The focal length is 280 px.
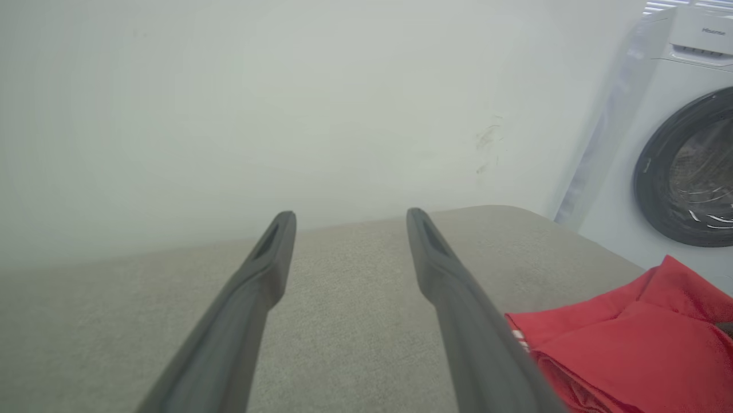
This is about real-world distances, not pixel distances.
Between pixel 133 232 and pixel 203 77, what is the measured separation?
0.966 feet

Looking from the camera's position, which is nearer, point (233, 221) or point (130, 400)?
point (130, 400)

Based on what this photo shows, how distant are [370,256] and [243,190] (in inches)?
11.68

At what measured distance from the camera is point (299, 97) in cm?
50.5

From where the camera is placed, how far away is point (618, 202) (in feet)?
2.82

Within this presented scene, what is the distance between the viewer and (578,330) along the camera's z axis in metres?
0.26

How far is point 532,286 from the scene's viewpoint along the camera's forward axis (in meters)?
0.35

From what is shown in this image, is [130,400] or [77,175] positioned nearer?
[130,400]

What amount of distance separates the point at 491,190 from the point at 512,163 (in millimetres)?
102

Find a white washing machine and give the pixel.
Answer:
[686, 160]

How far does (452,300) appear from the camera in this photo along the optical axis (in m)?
0.07

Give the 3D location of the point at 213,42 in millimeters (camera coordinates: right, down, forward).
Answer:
(-227, -234, 418)

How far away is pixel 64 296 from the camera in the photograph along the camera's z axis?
264 millimetres

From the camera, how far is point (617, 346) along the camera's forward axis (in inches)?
9.44

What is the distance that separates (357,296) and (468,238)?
9.27 inches

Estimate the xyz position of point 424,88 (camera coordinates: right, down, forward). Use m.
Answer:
(0.128, -0.237, 0.608)

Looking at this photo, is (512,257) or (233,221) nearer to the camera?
(512,257)

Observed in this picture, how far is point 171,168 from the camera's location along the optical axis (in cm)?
46.4
